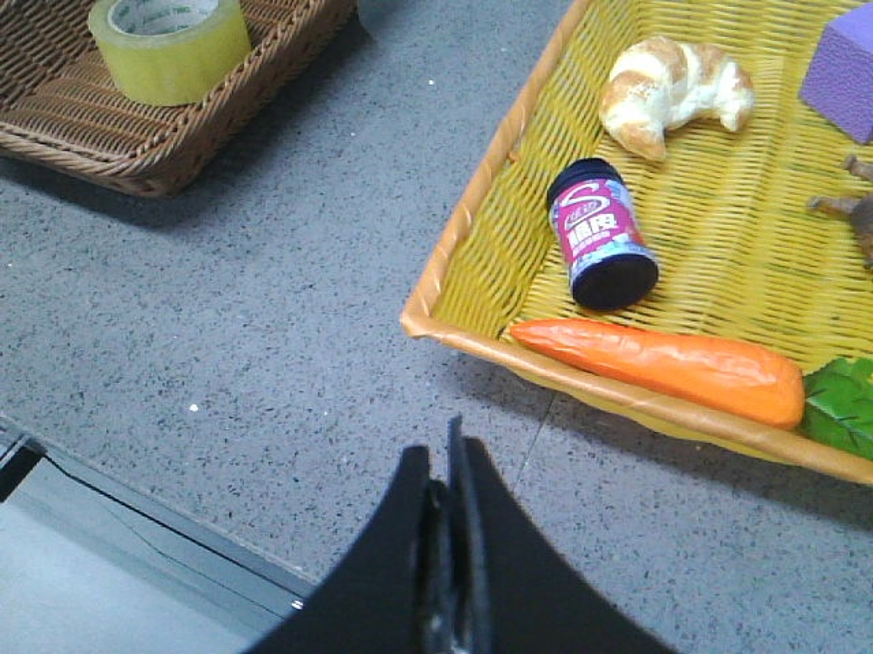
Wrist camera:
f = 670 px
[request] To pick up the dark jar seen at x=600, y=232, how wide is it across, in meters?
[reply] 0.041 meters
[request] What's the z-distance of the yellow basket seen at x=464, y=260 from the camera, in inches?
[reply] 13.9 inches
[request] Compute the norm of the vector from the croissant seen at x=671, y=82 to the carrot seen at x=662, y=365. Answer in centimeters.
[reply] 21.3 centimeters
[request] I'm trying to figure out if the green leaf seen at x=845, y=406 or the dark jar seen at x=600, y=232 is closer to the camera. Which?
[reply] the green leaf
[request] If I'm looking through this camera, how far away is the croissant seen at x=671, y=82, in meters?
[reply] 0.438 meters
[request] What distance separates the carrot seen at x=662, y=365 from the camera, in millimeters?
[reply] 325 millimeters
